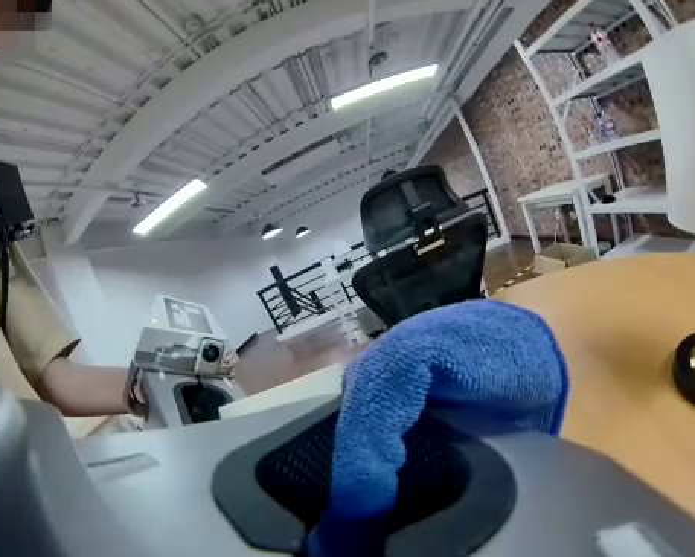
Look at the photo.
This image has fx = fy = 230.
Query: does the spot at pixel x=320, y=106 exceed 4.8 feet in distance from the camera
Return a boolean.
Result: True
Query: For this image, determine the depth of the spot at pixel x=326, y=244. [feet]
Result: 15.7 feet.
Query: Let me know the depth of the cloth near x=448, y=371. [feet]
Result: 0.2 feet.
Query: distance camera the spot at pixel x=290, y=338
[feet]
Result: 12.8 feet.
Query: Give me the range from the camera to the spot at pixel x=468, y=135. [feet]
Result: 9.6 feet.
